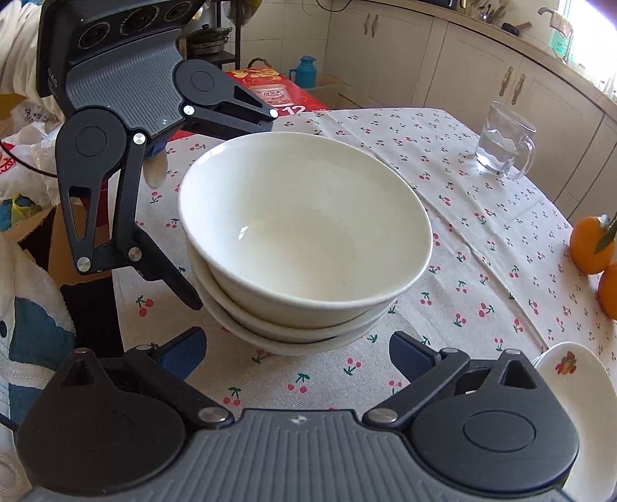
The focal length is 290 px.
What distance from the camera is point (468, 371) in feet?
0.258

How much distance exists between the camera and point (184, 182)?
10.8 centimetres

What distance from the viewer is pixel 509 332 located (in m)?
0.190

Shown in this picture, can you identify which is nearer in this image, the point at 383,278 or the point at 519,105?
the point at 383,278

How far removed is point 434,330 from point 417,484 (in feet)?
0.566

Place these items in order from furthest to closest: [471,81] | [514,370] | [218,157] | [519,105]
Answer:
[471,81], [519,105], [218,157], [514,370]

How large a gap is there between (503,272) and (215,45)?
1456mm

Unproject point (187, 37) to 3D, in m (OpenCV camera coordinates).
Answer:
(-0.535, -1.089, 0.969)

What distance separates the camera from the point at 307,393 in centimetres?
15.5

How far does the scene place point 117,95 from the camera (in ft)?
0.369

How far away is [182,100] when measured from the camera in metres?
0.143

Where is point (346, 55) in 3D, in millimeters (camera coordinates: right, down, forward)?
(278, -1251, 1366)

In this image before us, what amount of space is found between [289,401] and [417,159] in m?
0.314

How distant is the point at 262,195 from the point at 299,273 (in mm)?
46

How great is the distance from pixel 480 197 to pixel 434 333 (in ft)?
0.703

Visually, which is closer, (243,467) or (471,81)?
(243,467)

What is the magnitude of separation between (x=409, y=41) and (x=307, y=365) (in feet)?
4.830

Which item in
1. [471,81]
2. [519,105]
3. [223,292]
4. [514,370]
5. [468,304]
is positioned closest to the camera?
[514,370]

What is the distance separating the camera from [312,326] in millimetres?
108

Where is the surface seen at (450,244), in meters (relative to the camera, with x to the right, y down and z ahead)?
(0.140, -0.019, 0.240)

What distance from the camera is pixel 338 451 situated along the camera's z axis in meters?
0.044

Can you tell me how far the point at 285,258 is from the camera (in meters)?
0.150

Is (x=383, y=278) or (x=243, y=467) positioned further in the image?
(x=383, y=278)
